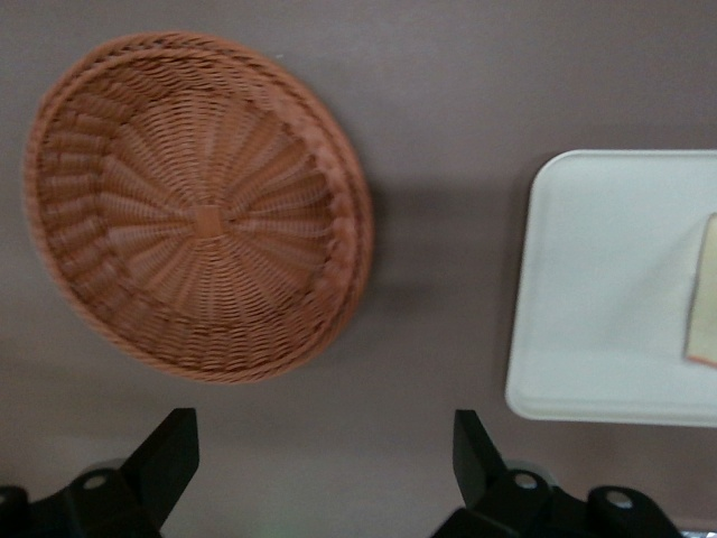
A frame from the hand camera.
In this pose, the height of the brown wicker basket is 5.9 cm.
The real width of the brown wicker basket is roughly 28.7 cm.
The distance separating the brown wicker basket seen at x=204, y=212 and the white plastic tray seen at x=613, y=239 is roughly 36.5 cm.
